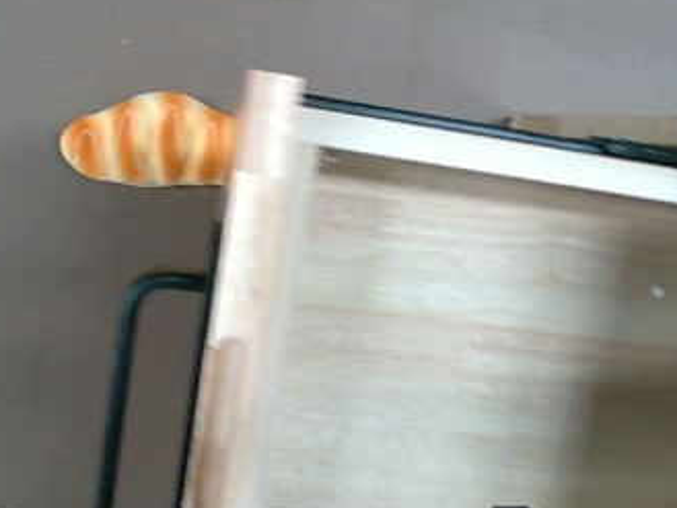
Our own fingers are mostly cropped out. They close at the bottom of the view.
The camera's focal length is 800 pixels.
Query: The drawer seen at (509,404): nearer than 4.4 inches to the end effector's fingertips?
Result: Nope
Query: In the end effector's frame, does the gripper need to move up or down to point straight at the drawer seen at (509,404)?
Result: Down
